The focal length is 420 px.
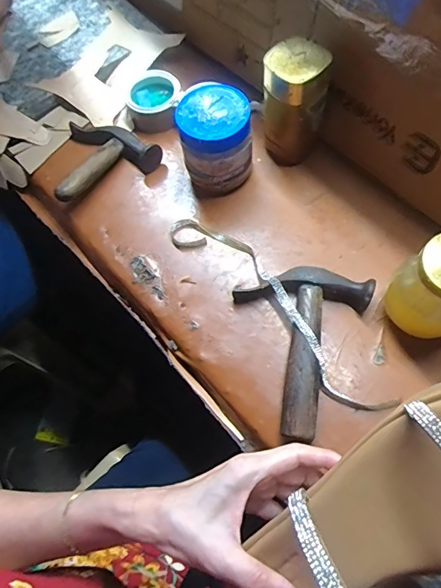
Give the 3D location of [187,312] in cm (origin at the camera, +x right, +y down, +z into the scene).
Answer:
(-3.4, 1.9, 42.7)

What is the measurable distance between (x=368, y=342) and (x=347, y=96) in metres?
0.252

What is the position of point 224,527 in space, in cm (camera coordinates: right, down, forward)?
(0.2, 15.3, 27.6)

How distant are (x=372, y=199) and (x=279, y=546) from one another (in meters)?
0.357

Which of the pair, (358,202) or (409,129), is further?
(358,202)

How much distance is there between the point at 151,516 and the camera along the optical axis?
287mm

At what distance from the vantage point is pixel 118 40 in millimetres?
559

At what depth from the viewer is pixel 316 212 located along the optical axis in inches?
18.22

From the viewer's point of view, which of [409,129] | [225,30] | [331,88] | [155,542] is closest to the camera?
[155,542]

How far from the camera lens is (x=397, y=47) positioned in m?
0.345

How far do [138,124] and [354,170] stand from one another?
0.268 metres

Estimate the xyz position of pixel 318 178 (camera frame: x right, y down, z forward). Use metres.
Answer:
(0.112, -0.133, 0.484)

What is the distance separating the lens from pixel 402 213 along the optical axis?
45.5 centimetres

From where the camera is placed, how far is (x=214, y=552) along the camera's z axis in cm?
26.6

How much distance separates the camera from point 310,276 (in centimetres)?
40.5

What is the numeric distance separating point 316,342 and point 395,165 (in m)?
0.208

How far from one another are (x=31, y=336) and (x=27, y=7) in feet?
1.660

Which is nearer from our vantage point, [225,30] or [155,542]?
[155,542]

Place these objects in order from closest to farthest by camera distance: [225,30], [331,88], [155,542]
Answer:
[155,542] < [331,88] < [225,30]

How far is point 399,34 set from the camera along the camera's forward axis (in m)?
0.345

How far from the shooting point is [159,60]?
56.1 cm

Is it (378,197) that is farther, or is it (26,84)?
(26,84)

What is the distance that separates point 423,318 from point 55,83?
0.510 meters
